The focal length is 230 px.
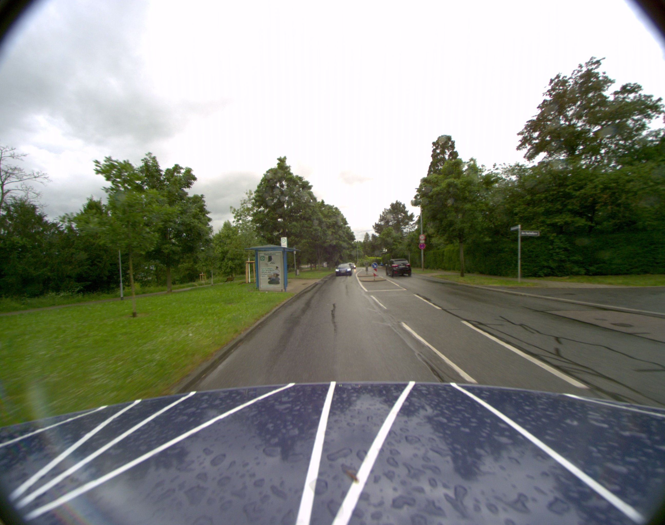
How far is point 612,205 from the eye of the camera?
449 inches

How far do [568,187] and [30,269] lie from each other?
35.5 meters

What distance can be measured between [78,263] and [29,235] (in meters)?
3.43

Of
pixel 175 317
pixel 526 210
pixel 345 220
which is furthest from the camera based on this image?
pixel 345 220

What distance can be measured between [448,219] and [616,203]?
24.0 ft

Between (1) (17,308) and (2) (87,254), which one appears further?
(2) (87,254)

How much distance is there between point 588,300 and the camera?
8001mm

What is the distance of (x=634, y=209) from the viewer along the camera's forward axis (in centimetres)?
1046

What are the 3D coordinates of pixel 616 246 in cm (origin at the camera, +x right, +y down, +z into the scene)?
(1437, -94, 1186)

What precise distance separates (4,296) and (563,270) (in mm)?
36692

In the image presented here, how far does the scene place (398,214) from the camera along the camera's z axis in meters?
44.3

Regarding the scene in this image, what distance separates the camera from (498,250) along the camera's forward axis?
15824 millimetres

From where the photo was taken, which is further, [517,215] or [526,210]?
[526,210]

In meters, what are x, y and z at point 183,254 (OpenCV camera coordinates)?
(-11.93, -0.85, 18.55)

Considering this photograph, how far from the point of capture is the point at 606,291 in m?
9.17

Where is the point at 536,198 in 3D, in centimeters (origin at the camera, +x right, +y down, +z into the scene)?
(1299, -426, 1496)

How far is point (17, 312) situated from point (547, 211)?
1253 inches

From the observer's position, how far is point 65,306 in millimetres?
15950

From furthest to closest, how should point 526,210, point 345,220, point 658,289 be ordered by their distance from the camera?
1. point 345,220
2. point 526,210
3. point 658,289

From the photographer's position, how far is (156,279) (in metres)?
28.0

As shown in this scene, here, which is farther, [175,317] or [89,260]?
[89,260]

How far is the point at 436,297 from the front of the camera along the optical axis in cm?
997

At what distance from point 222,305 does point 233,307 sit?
1.56 ft
